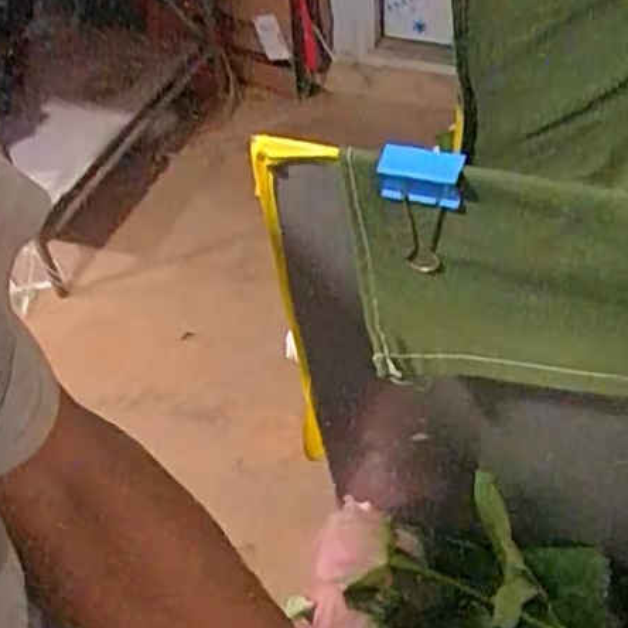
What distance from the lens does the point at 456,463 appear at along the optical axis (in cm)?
48.0

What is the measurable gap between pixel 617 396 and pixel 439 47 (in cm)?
155.1

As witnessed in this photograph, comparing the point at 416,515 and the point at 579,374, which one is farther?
the point at 416,515

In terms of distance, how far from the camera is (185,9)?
1.748 meters

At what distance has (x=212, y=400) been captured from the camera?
161.2 cm

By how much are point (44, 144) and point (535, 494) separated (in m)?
1.614

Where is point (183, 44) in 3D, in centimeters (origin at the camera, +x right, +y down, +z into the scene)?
(-27.1, -55.8, 177.5)

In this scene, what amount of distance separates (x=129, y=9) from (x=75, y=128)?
269 mm

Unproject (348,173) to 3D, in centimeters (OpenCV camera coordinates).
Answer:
(1.3, -5.5, 32.9)

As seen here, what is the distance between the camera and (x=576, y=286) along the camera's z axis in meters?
0.341

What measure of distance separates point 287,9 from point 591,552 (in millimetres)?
1593

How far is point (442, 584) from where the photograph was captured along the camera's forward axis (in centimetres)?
50.9

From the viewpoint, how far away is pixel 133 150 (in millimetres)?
1775

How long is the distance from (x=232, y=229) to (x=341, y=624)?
3.991 ft

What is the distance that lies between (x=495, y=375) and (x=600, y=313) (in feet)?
0.183

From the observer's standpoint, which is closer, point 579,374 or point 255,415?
point 579,374

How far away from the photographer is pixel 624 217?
304mm

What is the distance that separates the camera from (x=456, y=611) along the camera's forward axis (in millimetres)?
506

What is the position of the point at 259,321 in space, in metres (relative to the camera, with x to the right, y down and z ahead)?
(-0.104, 0.015, 1.614)

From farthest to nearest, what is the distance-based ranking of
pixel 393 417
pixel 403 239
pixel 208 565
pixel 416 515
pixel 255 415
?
pixel 255 415 > pixel 416 515 > pixel 393 417 > pixel 208 565 > pixel 403 239

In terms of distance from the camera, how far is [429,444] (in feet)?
1.566

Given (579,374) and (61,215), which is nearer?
(579,374)

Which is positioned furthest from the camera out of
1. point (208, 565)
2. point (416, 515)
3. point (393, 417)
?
point (416, 515)
